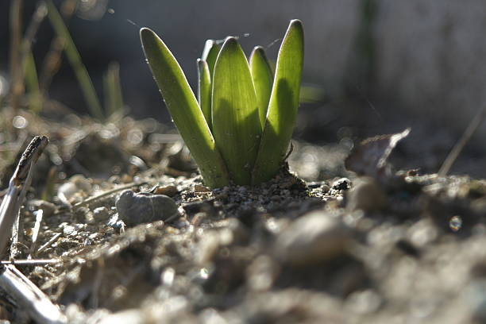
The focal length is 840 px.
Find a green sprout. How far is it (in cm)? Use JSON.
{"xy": [233, 106], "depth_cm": 35.4}
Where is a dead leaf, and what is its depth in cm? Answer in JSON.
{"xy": [373, 154], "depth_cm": 33.1}
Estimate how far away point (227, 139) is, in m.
0.361
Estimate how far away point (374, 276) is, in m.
0.262
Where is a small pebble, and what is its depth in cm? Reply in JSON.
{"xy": [312, 239], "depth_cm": 26.3}
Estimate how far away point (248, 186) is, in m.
0.370
